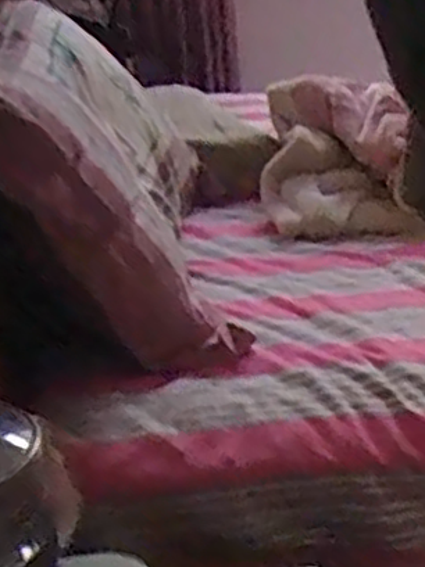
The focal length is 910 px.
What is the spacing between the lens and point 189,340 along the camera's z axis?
3.568ft

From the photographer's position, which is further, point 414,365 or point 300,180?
point 300,180

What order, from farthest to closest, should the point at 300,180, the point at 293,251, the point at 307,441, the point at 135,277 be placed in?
the point at 300,180, the point at 293,251, the point at 135,277, the point at 307,441

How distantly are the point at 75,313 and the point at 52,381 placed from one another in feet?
0.248

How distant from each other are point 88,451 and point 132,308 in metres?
0.212

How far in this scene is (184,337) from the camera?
3.548 ft

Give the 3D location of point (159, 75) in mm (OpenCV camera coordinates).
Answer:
(-157, -620, 2854)

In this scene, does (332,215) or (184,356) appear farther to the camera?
(332,215)

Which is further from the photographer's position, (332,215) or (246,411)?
(332,215)

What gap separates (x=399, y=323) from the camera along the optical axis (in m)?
1.089

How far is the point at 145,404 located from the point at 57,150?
0.270 meters

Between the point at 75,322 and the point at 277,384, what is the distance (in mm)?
226

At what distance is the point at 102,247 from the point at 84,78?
1.388ft

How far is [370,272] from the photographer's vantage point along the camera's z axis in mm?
1251

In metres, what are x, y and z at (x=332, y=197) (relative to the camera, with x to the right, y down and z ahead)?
(0.191, -0.136, 1.460)

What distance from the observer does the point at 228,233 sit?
4.598ft

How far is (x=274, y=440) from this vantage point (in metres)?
0.910

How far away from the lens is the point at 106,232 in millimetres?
978

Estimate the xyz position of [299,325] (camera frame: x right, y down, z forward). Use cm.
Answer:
(10.7, 5.1, 112.7)

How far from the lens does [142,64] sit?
2.788 metres

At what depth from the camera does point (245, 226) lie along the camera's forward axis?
4.697ft

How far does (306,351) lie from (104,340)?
229 mm

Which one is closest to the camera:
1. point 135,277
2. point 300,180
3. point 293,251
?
point 135,277
